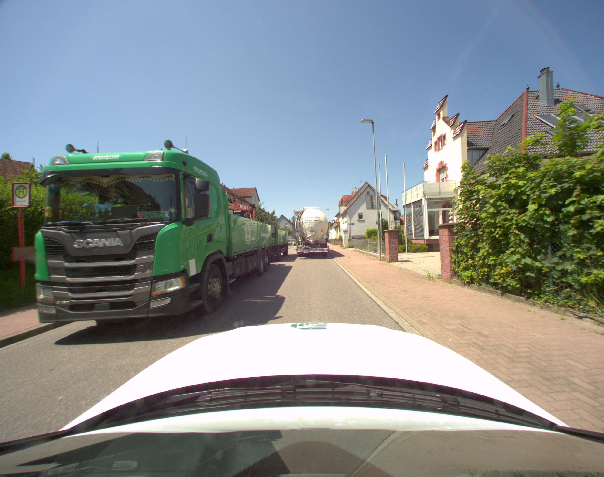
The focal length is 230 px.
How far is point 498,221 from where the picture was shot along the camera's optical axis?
4785 millimetres

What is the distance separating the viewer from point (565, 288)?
413 cm

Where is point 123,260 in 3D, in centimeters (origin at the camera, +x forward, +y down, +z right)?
(410, 42, -331)

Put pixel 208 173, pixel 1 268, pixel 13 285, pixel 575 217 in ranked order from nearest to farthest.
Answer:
pixel 575 217 < pixel 208 173 < pixel 13 285 < pixel 1 268

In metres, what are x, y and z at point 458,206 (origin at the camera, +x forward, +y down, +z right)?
(5.76, -0.79, 3.86)

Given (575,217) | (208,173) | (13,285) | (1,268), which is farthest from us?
(1,268)

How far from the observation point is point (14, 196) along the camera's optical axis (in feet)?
20.9

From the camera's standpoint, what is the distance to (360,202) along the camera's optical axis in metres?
44.9

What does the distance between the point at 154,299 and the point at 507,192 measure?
7158 millimetres

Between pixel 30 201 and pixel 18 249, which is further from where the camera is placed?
pixel 18 249

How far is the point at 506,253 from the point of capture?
4.80 m

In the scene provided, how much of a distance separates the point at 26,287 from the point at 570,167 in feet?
41.4

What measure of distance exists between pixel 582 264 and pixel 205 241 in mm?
6700

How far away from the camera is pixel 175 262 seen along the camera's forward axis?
161 inches

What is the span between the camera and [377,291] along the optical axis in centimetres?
612

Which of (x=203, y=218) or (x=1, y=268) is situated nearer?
(x=203, y=218)

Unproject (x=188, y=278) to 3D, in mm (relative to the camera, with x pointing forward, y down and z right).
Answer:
(4235, 765, -2211)

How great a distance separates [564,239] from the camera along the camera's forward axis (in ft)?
12.7

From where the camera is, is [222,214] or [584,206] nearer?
[584,206]

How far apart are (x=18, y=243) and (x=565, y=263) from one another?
40.5 feet

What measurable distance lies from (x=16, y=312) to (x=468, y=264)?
1078 cm

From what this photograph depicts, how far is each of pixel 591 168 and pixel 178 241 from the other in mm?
6880

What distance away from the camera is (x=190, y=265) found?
13.5ft
